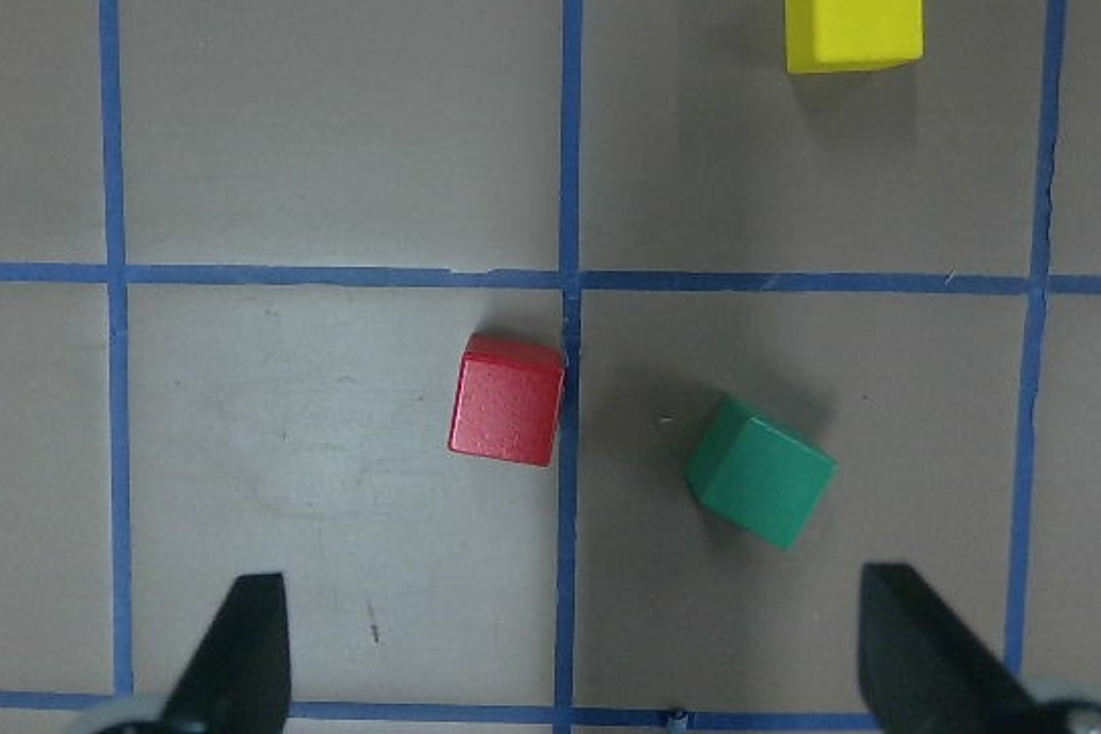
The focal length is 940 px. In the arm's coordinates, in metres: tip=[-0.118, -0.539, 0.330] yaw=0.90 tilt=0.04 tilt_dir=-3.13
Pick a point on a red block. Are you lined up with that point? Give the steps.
Red block: at (513, 381)
Where the gripper would land: (535, 315)
Error right in the image ≈ -0.011 m
Error up in the image ≈ -0.024 m
Image right, in the arm's axes = (cos(yaw), sin(yaw)) = (cos(0.90), sin(0.90)) = (0.622, 0.783)
Image up, in the arm's axes = (-sin(yaw), cos(yaw)) = (-0.783, 0.622)
Move = error right * image right + error up * image up = -0.011 * (0.622, 0.783) + (-0.024) * (-0.783, 0.622) = (0.012, -0.024) m
Target = tip + move = (-0.118, -0.539) + (0.012, -0.024) = (-0.106, -0.563) m
Length of the move = sqrt(0.012^2 + (-0.024)^2) = 0.027 m
Lined up (within 0.02 m)? 0.027 >= 0.02, so no
